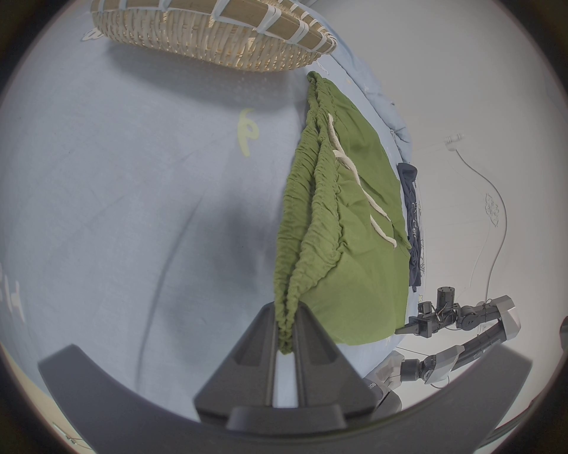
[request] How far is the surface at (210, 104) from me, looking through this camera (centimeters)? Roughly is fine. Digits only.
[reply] 10
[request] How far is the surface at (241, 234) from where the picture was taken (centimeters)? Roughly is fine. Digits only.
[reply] 11
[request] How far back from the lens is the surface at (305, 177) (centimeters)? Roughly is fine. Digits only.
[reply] 12
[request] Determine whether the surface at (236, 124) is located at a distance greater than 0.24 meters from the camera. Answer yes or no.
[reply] No
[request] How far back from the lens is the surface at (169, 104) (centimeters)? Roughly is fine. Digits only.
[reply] 8
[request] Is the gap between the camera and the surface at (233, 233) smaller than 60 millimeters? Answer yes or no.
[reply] No
